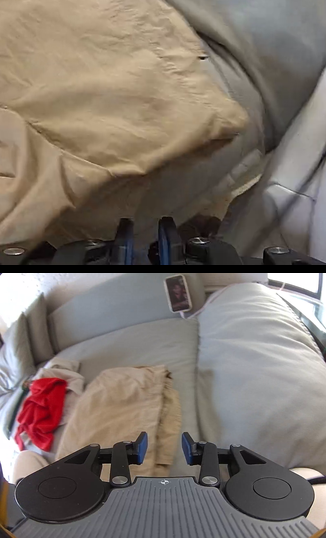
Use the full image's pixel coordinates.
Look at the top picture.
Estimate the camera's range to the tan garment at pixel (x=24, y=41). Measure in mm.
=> 161 mm.
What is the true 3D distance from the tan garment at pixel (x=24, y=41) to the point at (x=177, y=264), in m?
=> 0.125 m.
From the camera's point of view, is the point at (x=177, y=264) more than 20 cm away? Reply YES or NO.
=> NO.
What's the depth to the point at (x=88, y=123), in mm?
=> 160 mm.
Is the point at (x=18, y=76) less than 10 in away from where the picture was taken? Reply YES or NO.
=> YES.
